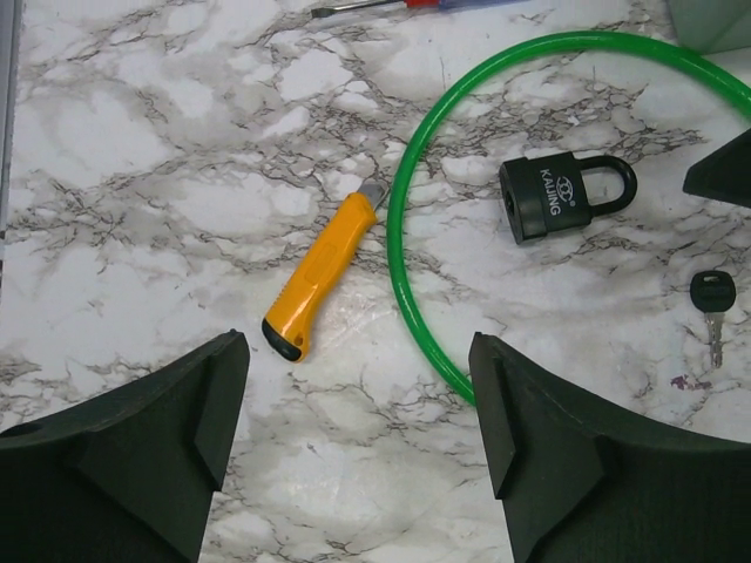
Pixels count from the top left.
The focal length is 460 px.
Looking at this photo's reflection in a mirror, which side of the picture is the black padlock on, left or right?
Left.
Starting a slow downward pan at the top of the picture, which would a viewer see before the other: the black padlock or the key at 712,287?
The black padlock.
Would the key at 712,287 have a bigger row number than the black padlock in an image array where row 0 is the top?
Yes.
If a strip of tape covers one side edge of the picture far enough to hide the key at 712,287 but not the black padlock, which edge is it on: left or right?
Right.
